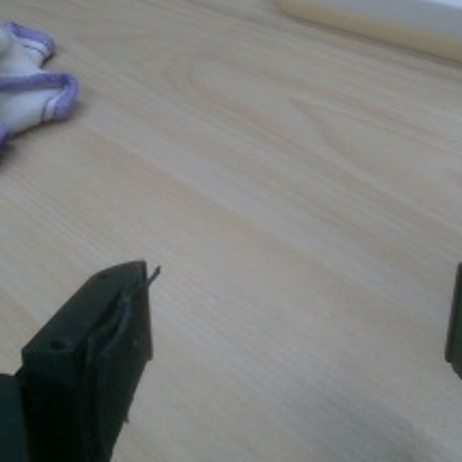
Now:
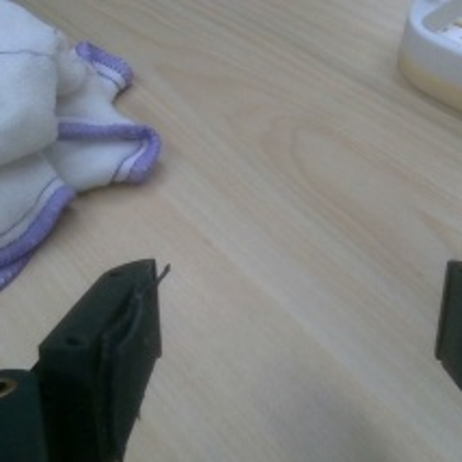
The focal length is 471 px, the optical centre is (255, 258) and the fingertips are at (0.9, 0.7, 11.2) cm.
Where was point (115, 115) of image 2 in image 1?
[38, 69]
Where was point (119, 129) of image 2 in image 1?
[42, 77]
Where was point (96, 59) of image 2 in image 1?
[21, 35]
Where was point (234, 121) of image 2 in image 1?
[140, 64]
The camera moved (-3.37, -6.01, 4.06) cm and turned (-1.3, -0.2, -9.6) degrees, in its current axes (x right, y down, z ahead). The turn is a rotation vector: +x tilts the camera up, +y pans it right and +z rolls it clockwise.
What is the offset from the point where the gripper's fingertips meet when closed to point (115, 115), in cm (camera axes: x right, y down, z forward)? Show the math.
Same point in image 1: (38, 69)
Lens distortion: small
Without the rotation = (38, 69) rotated by (1.3, 0.2, 9.6) degrees = (73, 23)
Parallax in y = 23 - 115 = -92 px
Pixels from centre = 23 - 258 = -235 px
Depth = (focal length * move down - pixels from centre * move ahead) / parallax = (471 * (-6.01) - (-235) * 4.06) / (-92) = (-2830.71 - (-954.1)) / (-92) = -1876.61 / (-92) = 20.4 cm
Right of the camera = (x - centre x) * depth / focal length = (115 - 255) * 20.4 / 471 = -6.1 cm
Down from the camera = (y - centre y) * depth / focal length = (115 - 258) * 20.4 / 471 = -6.2 cm
From the fingertips = (right, down, depth) - fingertips = (-6.1, -6.2, 20.4) - (0.9, 0.7, 11.2) = (-7.0, -6.9, 9.2) cm
If I closed now, would that point be between the fingertips? no
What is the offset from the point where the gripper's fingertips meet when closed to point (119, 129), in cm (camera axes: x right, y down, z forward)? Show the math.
Same point in image 1: (42, 77)
Lens distortion: small
Without the rotation = (42, 77) rotated by (1.3, 0.2, 9.6) degrees = (76, 32)
Parallax in y = 32 - 129 = -97 px
Pixels from centre = 32 - 258 = -226 px
Depth = (focal length * move down - pixels from centre * move ahead) / parallax = (471 * (-6.01) - (-226) * 4.06) / (-97) = (-2830.71 - (-917.56)) / (-97) = -1913.15 / (-97) = 19.7 cm
Right of the camera = (x - centre x) * depth / focal length = (119 - 255) * 19.7 / 471 = -5.7 cm
Down from the camera = (y - centre y) * depth / focal length = (129 - 258) * 19.7 / 471 = -5.4 cm
From the fingertips = (right, down, depth) - fingertips = (-5.7, -5.4, 19.7) - (0.9, 0.7, 11.2) = (-6.6, -6.1, 8.5) cm
If I closed now, would that point be between the fingertips? no
